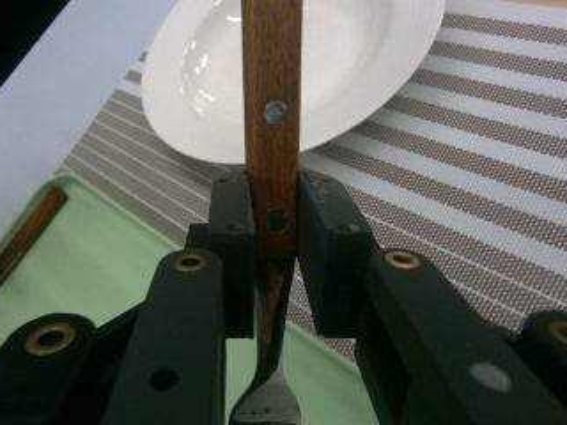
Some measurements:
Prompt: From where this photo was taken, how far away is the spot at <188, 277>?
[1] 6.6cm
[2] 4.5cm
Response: [1]

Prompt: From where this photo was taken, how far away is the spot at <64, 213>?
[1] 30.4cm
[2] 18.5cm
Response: [1]

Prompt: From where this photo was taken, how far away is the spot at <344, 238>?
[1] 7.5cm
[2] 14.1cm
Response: [1]

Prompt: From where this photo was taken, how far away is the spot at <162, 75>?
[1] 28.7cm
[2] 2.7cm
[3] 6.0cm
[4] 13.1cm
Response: [1]

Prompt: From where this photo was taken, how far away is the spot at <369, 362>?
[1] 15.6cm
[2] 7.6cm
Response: [2]

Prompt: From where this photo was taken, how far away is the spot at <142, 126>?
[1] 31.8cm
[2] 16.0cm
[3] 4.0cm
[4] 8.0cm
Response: [1]

